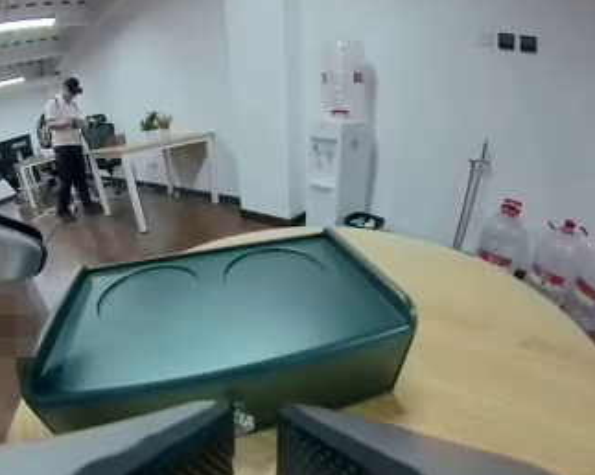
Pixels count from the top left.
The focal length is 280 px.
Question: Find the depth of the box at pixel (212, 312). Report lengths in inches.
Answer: About 6.5 in from the camera.

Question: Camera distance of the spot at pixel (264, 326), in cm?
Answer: 15.6 cm or so.

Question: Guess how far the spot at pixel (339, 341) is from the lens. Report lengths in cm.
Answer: Depth: 14.9 cm.

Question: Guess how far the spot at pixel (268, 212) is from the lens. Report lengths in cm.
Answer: The camera is 212.6 cm from the spot at pixel (268, 212).

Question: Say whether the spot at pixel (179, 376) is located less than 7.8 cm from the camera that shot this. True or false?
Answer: false

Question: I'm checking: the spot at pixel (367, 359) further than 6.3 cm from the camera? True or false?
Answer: true

